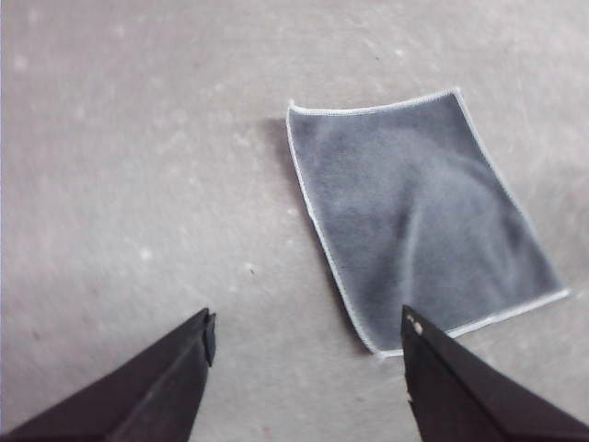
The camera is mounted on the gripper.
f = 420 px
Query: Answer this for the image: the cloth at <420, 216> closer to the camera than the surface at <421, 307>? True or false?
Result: false
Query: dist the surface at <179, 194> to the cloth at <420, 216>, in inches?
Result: approximately 8.8 inches
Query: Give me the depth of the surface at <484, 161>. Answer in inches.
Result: approximately 18.7 inches
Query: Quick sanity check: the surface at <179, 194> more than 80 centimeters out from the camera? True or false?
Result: false
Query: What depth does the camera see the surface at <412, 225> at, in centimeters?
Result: approximately 39.4 centimeters
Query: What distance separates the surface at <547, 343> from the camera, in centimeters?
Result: approximately 36.1 centimeters
